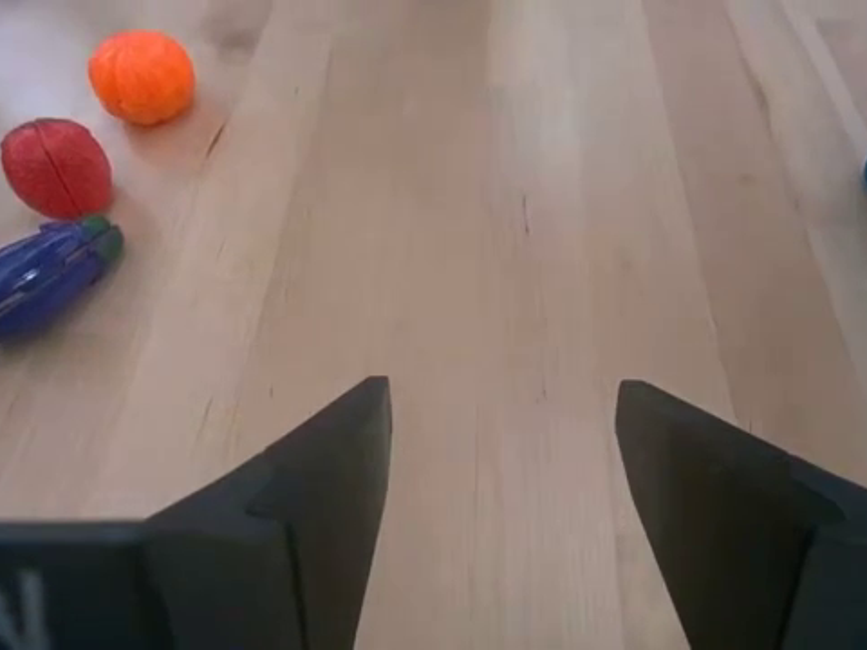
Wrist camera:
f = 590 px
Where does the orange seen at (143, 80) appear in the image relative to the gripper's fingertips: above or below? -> above
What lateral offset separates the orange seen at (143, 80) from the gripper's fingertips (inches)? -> 6.6 inches left
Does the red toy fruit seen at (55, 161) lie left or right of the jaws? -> left
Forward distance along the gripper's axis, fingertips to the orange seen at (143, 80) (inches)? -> 9.3 inches
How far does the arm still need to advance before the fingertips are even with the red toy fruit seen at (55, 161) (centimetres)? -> 17.8 centimetres
